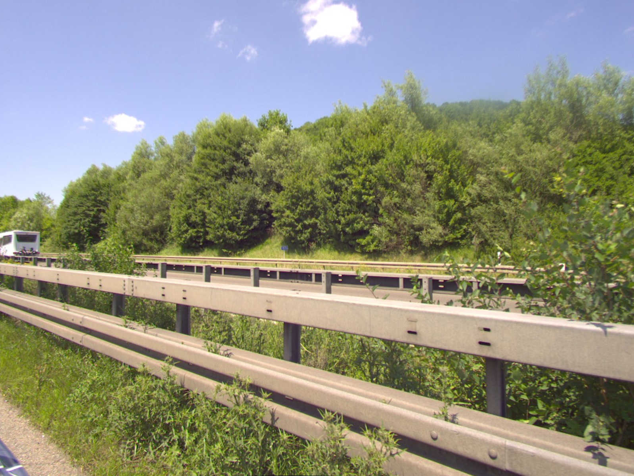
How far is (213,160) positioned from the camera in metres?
40.2

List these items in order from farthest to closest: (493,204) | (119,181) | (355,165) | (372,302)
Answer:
(119,181) → (355,165) → (493,204) → (372,302)

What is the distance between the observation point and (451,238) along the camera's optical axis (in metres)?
23.9

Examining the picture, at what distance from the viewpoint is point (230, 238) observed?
34672 millimetres

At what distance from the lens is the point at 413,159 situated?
24677 millimetres

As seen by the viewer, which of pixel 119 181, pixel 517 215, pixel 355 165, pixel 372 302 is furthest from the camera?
pixel 119 181

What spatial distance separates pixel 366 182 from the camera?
27835 mm

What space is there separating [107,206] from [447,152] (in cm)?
5071

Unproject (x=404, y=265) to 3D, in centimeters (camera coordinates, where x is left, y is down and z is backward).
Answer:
(-444, 139, -2038)

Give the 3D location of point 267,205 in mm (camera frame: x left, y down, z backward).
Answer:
(4943, -3112, -38937)

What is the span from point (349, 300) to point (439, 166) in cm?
1496

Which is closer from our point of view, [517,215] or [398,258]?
[517,215]

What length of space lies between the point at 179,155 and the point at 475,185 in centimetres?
3659

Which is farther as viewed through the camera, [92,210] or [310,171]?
[92,210]

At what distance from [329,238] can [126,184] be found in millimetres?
36857

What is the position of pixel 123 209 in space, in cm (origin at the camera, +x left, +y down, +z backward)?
(2279, -329, -4539)

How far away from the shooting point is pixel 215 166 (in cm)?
3773

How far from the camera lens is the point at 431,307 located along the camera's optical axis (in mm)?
9917

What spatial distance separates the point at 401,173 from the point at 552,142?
29.6 ft

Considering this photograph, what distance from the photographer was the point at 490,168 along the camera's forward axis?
2218 cm

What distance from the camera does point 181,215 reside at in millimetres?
40221

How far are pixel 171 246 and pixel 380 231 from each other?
89.4 feet

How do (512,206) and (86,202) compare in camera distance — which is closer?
(512,206)
